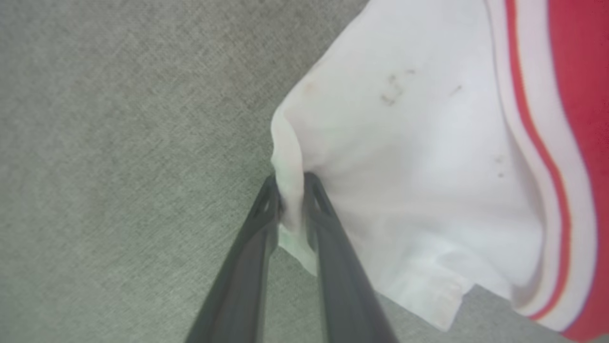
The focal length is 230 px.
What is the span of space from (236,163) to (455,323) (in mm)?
142

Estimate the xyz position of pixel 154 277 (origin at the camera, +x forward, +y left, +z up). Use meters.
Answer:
(0.113, 0.074, -0.056)

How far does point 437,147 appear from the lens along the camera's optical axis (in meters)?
0.09

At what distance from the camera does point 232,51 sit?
81 millimetres

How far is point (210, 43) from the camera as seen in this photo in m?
0.08

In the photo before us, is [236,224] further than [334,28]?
Yes

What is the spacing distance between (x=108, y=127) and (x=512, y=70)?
0.16 metres

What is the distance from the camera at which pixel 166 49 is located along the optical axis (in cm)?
8.2

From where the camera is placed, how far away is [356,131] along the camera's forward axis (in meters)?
0.09

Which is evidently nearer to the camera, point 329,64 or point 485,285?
point 329,64

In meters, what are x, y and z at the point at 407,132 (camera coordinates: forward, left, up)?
(0.093, -0.041, 0.013)

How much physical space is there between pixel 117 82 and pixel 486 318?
211 millimetres

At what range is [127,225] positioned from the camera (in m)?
0.10

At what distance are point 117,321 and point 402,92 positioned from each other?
189 millimetres

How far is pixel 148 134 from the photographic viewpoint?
9.2cm

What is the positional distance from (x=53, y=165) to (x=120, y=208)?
0.04 metres

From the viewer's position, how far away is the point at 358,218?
0.10 m

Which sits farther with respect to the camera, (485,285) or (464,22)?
(485,285)

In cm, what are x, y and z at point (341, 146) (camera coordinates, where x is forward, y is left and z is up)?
(9.4, -1.5, 0.7)

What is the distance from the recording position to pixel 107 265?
4.43 inches

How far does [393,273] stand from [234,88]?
0.11 meters
